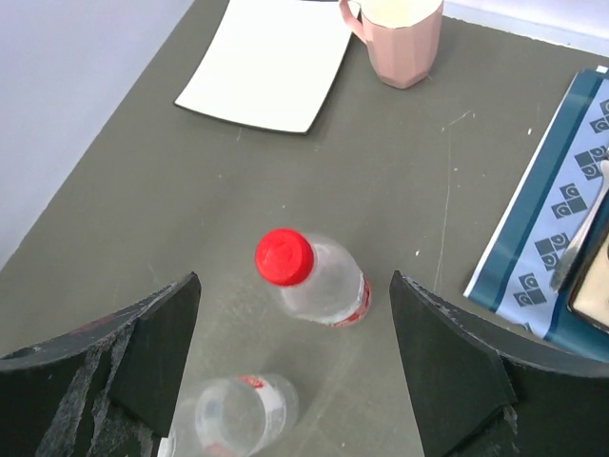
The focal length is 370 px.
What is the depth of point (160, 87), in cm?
58.1
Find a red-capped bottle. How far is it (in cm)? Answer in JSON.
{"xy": [318, 283], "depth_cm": 23.2}
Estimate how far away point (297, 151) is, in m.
0.48
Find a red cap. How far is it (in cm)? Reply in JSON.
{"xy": [284, 257], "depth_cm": 20.0}
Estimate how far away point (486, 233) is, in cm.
39.4
